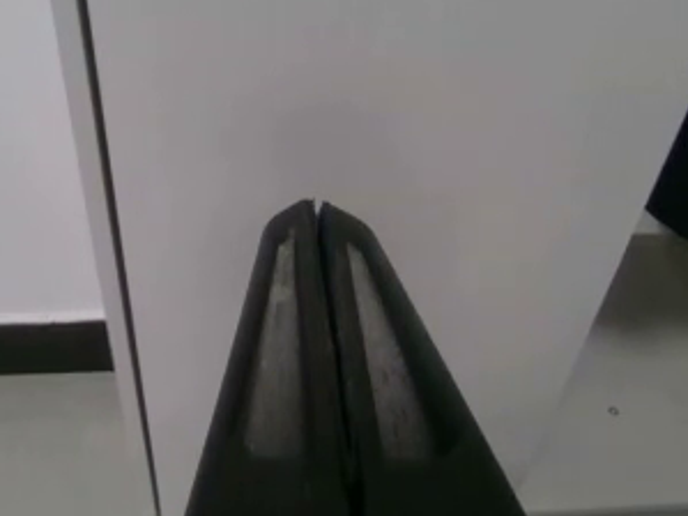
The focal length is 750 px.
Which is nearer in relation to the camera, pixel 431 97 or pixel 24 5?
pixel 431 97

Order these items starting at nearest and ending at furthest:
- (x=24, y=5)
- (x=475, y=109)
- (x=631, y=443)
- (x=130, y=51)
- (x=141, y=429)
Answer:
(x=130, y=51) < (x=475, y=109) < (x=141, y=429) < (x=24, y=5) < (x=631, y=443)

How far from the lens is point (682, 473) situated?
0.627 m

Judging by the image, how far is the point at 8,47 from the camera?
1.882 feet

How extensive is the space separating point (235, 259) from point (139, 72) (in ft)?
0.347

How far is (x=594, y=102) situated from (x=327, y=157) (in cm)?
11.6

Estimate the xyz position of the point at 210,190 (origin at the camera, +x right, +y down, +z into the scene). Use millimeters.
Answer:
(-60, -30, 332)

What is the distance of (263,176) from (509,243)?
0.432 ft

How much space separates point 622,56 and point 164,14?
187mm

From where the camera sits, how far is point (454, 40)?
0.307 metres

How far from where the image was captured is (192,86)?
11.69 inches

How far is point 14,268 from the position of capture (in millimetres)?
716

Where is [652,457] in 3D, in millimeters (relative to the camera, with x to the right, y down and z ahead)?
(243, 159, 635)

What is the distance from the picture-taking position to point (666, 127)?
354 mm

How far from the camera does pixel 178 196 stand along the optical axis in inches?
13.00

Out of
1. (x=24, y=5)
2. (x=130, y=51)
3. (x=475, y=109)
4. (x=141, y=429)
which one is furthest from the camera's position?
(x=24, y=5)

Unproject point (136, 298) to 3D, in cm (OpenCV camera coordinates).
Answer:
(-10.2, 2.0, 36.5)

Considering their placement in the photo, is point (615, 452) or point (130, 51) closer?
point (130, 51)

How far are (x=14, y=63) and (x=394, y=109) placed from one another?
1.301 feet

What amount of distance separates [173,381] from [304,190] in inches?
5.58

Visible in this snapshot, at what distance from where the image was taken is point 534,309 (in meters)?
0.422

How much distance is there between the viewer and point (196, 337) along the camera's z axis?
15.35 inches

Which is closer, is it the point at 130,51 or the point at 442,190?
the point at 130,51
